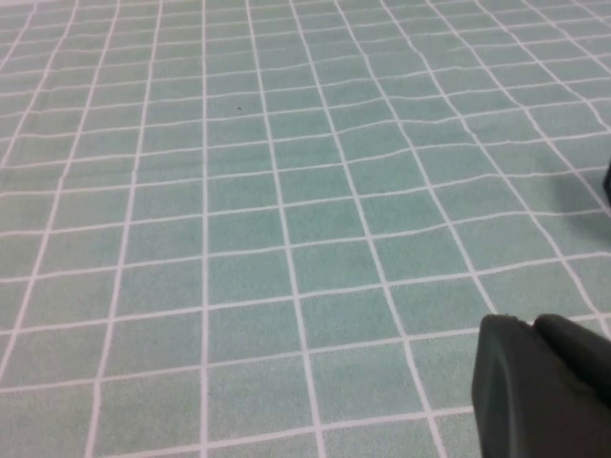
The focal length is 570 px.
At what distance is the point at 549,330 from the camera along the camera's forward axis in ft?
0.339

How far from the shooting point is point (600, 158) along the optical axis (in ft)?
1.200

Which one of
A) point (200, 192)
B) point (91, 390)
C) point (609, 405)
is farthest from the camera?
point (200, 192)

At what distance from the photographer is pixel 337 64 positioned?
50.4cm

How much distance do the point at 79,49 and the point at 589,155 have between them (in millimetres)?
465

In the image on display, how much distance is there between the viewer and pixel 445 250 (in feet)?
1.051

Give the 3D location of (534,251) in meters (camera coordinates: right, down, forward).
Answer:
(0.126, 0.008, 0.314)

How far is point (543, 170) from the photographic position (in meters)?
0.365

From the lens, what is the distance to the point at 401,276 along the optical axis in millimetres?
307

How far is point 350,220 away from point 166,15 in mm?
395

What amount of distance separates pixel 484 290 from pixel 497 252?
0.031 m

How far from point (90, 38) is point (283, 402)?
47.6cm

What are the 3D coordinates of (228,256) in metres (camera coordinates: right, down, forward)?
(-0.042, 0.011, 0.332)

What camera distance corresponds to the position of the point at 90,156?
421mm

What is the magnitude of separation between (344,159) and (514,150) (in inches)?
4.39

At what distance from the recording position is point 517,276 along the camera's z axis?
0.301 metres

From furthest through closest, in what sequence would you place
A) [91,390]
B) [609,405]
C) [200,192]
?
[200,192] > [91,390] > [609,405]

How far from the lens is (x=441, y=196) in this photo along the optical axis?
356 millimetres

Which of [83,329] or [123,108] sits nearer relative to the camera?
[83,329]

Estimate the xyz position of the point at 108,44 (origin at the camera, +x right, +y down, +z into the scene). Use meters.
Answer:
(-0.190, -0.190, 0.573)

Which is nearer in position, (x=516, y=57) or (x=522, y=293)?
(x=522, y=293)

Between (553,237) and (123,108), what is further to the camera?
(123,108)

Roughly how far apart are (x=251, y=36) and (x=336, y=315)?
0.365 m
